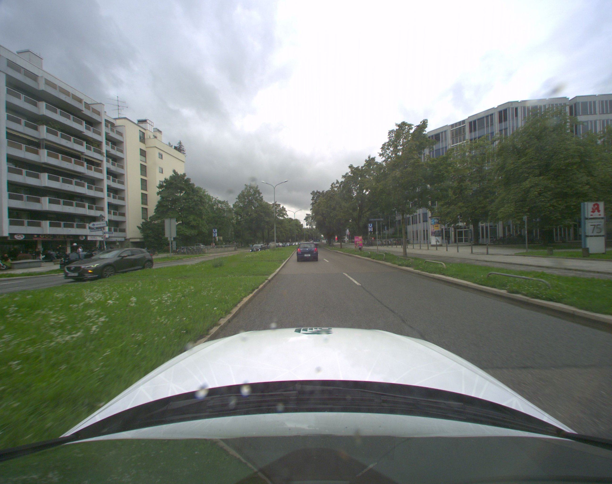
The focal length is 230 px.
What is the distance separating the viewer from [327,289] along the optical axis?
23.5 ft

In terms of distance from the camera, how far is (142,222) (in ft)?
146

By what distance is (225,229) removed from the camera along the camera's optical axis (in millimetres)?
64494

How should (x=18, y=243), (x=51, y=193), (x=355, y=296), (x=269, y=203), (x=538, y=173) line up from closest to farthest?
(x=355, y=296) < (x=538, y=173) < (x=18, y=243) < (x=51, y=193) < (x=269, y=203)

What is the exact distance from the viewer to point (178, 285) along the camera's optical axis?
6.93 m

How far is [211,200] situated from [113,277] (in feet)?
174

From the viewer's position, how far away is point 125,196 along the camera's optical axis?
136 ft

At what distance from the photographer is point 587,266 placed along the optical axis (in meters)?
8.78

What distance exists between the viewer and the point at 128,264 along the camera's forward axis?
12.8 meters

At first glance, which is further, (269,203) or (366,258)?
(269,203)

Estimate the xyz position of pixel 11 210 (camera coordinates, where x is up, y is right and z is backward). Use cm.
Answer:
(336, -3366, -2582)

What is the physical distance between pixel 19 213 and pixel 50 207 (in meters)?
2.84

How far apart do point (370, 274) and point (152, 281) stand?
8.89m

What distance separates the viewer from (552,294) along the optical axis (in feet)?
16.8

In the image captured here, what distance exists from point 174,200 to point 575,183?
5421 centimetres

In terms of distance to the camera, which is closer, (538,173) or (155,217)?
(538,173)

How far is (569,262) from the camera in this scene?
9.93m

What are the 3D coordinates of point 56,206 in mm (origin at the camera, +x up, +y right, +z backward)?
(4084, -31162, -28127)

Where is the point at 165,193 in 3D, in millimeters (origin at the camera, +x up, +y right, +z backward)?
(8471, -26278, -41672)

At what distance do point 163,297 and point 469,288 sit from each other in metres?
8.59

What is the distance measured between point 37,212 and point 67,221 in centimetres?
322

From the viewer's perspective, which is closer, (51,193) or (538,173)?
(538,173)

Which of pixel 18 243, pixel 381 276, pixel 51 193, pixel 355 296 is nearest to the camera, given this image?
pixel 355 296
